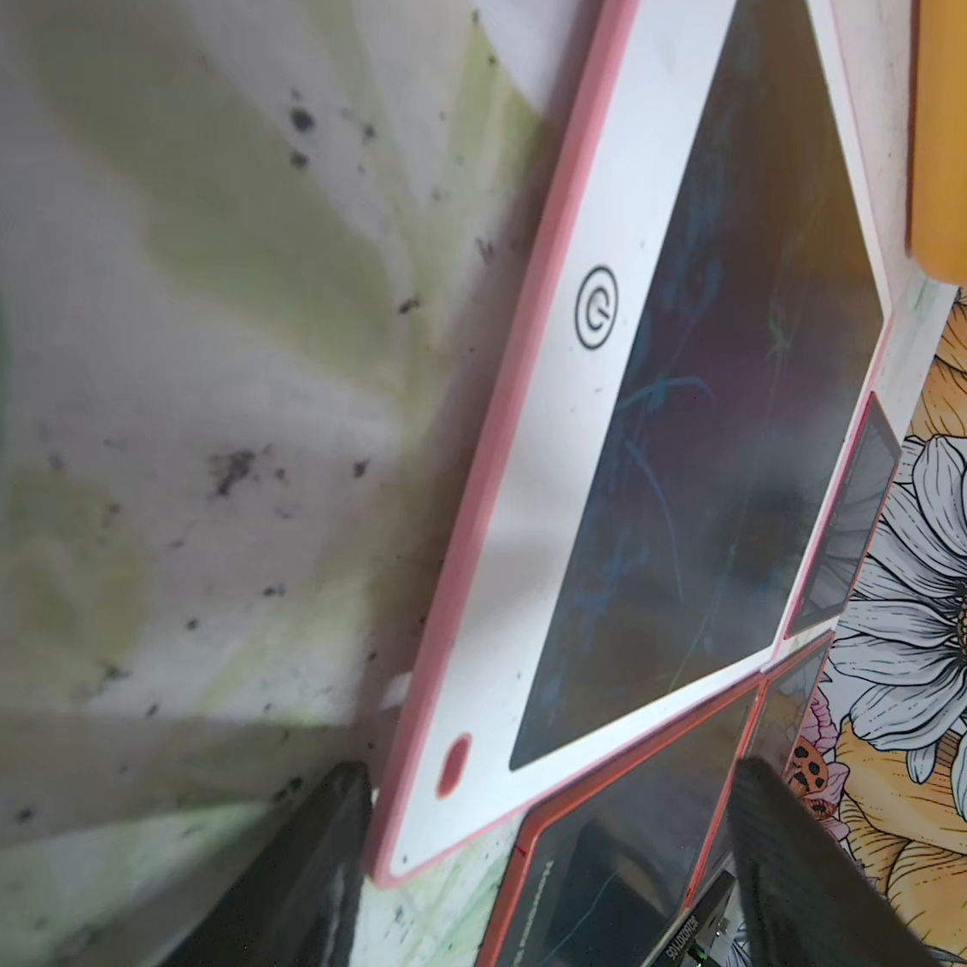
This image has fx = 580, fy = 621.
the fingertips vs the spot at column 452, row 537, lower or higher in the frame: Lower.
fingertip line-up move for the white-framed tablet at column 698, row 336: Right 3 cm / up 6 cm.
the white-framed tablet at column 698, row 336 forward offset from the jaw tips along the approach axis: 6 cm.
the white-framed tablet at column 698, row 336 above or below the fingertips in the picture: Above.
